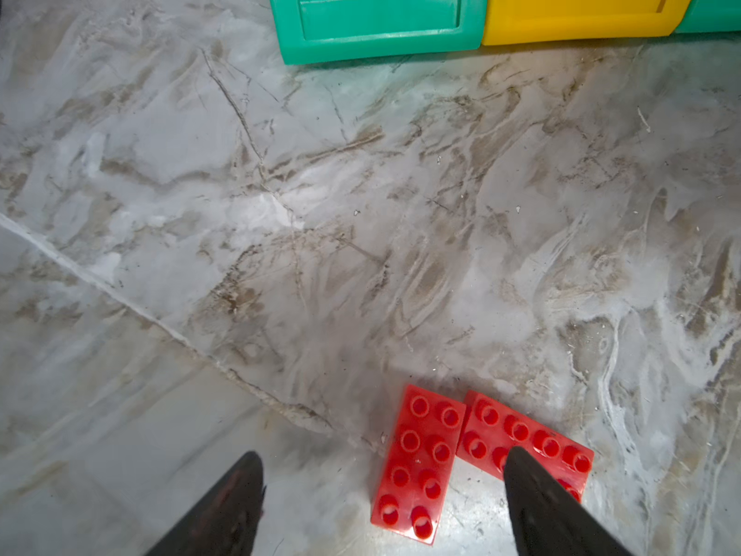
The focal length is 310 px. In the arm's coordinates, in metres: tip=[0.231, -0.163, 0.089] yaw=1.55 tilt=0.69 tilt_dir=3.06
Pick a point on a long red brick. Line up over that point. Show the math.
Long red brick: pixel (417, 464)
Where the gripper would land: (375, 418)
Error right in the picture ≈ 0.020 m
Error up in the picture ≈ -0.017 m
Picture right, in the arm's axes = (cos(yaw), sin(yaw)) = (cos(1.55), sin(1.55)) = (0.021, 1.000)
Picture up, in the arm's axes = (-sin(yaw), cos(yaw)) = (-1.000, 0.021)
Move = error right × picture right + error up × picture up = 0.020 × (0.021, 1.000) + (-0.017) × (-1.000, 0.021) = (0.017, 0.020) m
Target = tip + move = (0.231, -0.163) + (0.017, 0.020) = (0.248, -0.143) m
Distance to move = √(0.017² + 0.020²) = 0.026 m
Lined up before moving (within 0.02 m)? 0.026 ≥ 0.02, so no
